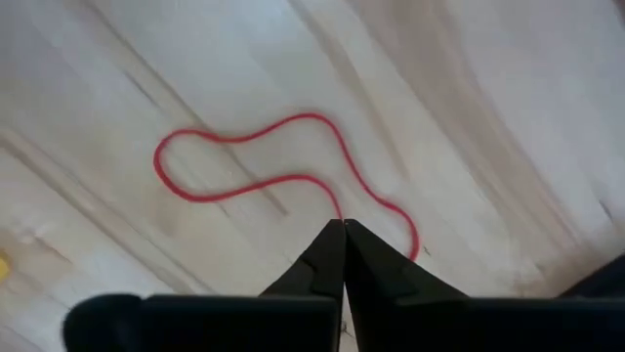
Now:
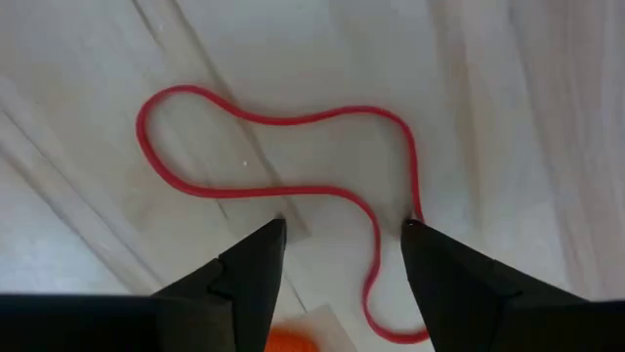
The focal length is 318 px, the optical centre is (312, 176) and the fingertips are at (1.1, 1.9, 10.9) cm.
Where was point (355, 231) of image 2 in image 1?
[318, 201]
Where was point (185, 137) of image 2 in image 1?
[186, 164]
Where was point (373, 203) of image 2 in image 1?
[325, 178]
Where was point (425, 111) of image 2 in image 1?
[338, 108]
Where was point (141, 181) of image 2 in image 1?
[163, 201]
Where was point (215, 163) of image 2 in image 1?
[210, 177]
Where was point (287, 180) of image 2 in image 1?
[261, 177]
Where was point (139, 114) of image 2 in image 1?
[154, 157]
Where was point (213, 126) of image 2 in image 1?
[203, 153]
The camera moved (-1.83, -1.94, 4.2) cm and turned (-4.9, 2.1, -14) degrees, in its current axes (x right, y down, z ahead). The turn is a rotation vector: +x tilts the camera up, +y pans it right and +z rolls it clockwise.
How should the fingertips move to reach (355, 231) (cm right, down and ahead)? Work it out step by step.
In image 1: (318, 201)
Lens distortion: small
Without the rotation = (318, 201) rotated by (4.9, -2.1, 14) degrees = (304, 173)
Parallax in y = 173 - 231 = -58 px
Pixels from centre = 173 - 176 = -3 px
Depth = (focal length × move down - pixels from centre × move ahead) / parallax = (318 × (-1.94) - (-3) × 4.2) / (-58) = (-616.92 - (-12.6)) / (-58) = -604.32 / (-58) = 10.4 cm
Right of the camera = (x - centre x) × depth / focal length = (355 - 312) × 10.4 / 318 = 1.4 cm
Down from the camera = (y - centre y) × depth / focal length = (231 - 176) × 10.4 / 318 = 1.8 cm
From the fingertips = (right, down, depth) - fingertips = (1.4, 1.8, 10.4) - (1.1, 1.9, 10.9) = (0.3, -0.1, -0.5) cm
Between the fingers? yes
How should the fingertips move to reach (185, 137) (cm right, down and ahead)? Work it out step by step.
In image 1: (186, 164)
Lens distortion: small
Without the rotation = (186, 164) rotated by (4.9, -2.1, 14) degrees = (181, 104)
Parallax in y = 104 - 137 = -33 px
Pixels from centre = 104 - 176 = -72 px
Depth = (focal length × move down - pixels from centre × move ahead) / parallax = (318 × (-1.94) - (-72) × 4.2) / (-33) = (-616.92 - (-302.4)) / (-33) = -314.52 / (-33) = 9.5 cm
Right of the camera = (x - centre x) × depth / focal length = (185 - 312) × 9.5 / 318 = -3.8 cm
Down from the camera = (y - centre y) × depth / focal length = (137 - 176) × 9.5 / 318 = -1.2 cm
From the fingertips = (right, down, depth) - fingertips = (-3.8, -1.2, 9.5) - (1.1, 1.9, 10.9) = (-4.9, -3.1, -1.4) cm
Between the fingers? no
